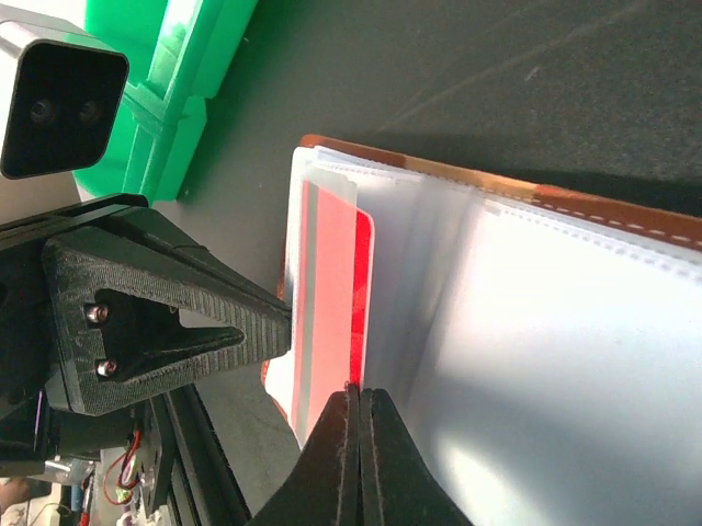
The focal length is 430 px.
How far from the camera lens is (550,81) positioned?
86 millimetres

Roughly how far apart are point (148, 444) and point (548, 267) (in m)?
0.34

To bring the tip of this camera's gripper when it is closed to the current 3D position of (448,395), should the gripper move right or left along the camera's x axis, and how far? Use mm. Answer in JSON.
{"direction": "right", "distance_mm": 20}

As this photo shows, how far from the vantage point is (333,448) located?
0.221ft

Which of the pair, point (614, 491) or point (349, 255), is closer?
point (614, 491)

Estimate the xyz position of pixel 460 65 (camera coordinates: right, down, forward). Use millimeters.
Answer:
(28, -50, 107)

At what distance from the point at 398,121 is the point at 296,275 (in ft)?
0.18

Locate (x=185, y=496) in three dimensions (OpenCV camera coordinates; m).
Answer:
(-0.100, 0.145, 0.265)

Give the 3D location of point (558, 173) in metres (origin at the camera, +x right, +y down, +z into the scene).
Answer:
(0.041, -0.018, 0.083)

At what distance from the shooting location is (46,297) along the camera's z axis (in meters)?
0.14

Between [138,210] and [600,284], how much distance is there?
15.8cm

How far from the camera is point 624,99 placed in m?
0.07

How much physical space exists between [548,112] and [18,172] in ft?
0.48

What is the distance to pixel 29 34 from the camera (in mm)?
115

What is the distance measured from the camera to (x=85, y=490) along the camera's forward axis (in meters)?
0.71

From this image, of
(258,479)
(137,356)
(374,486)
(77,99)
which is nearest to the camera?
(374,486)

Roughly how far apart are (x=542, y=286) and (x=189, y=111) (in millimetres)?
273

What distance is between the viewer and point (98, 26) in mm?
266

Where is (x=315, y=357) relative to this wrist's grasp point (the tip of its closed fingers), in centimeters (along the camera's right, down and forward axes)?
(-1.2, -0.6, 2.8)

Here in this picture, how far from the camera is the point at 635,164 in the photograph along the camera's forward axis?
0.07 m

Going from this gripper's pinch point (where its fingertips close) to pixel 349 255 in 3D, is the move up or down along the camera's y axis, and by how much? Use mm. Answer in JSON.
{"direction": "up", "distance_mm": 35}

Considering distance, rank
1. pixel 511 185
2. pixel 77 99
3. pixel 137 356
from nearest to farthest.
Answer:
pixel 511 185
pixel 77 99
pixel 137 356

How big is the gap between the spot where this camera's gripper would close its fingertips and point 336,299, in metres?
0.03

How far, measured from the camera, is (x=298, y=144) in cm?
18.1

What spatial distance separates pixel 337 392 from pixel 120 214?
0.12 metres

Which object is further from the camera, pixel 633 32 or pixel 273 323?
pixel 273 323

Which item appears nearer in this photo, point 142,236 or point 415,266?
point 415,266
